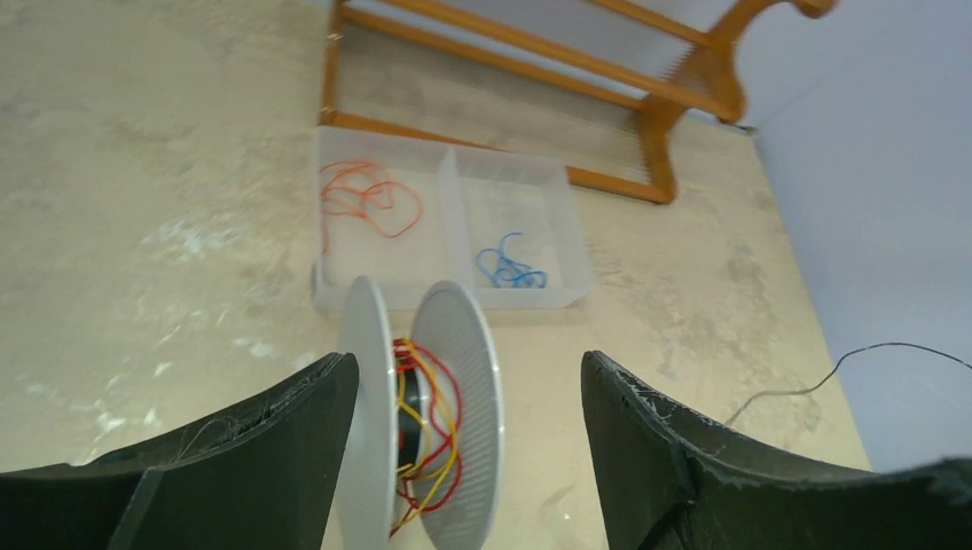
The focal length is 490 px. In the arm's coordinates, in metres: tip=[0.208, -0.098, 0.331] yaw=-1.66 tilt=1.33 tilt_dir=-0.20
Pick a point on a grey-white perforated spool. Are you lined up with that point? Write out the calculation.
Grey-white perforated spool: pixel (451, 329)
Spot straight below the gripper: (323, 470)
Error right in the image: about 0.057 m
Error up in the image: about 0.085 m
Image right, in the arm's axes = (cos(yaw), sin(yaw)) = (cos(-1.66), sin(-1.66)) = (-0.089, -0.996)
Image up, in the arm's axes = (-sin(yaw), cos(yaw)) = (0.996, -0.089)
Move = error right * image right + error up * image up = 0.057 * (-0.089, -0.996) + 0.085 * (0.996, -0.089) = (0.080, -0.064) m
Target = tip + move = (0.208, -0.098) + (0.080, -0.064) = (0.288, -0.162) m
Length of the move = sqrt(0.080^2 + (-0.064)^2) = 0.102 m
Lined up (within 0.02 m)? 0.102 >= 0.02, so no
